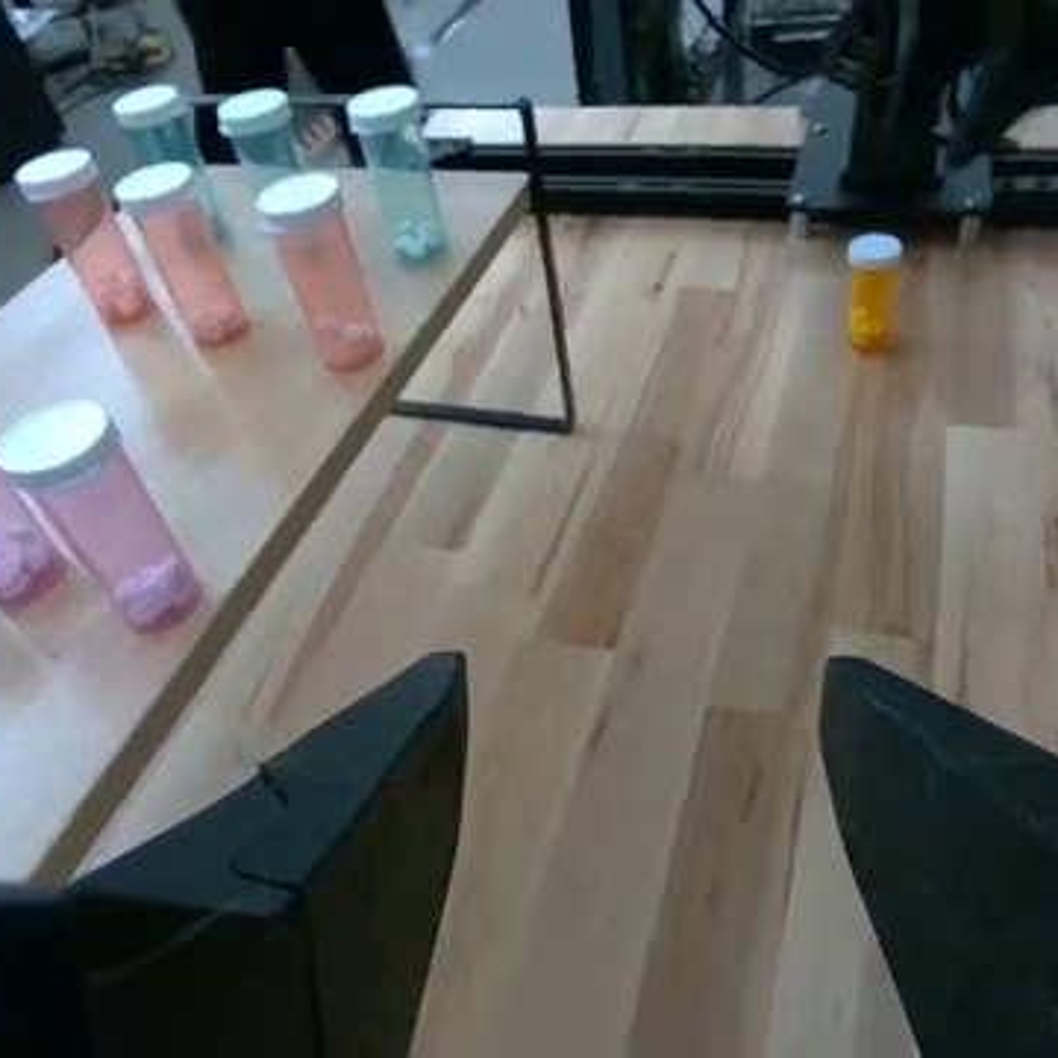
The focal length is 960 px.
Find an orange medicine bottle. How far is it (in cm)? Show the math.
Pixel: (874, 254)
Edge pixels: (874, 233), (874, 354)
Apparent size = 354 - 233 = 121 px
Physical size ≈ 6.6 cm
Distance from the camera = focal length * physical size / apparent size = 960 * 6.6 / 121 = 52.4 cm
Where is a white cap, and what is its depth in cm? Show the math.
Pixel: (57, 445)
Edge pixels: (8, 475), (106, 416)
Apparent size = sqrt((106 - 8)^2 + (475 - 416)^2) = 114 px
Physical size ≈ 2.5 cm
Distance from the camera = focal length * physical size / apparent size = 960 * 2.5 / 114 = 21.1 cm
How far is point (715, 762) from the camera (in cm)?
37.0
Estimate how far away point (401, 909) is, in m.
0.08
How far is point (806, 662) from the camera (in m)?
0.40
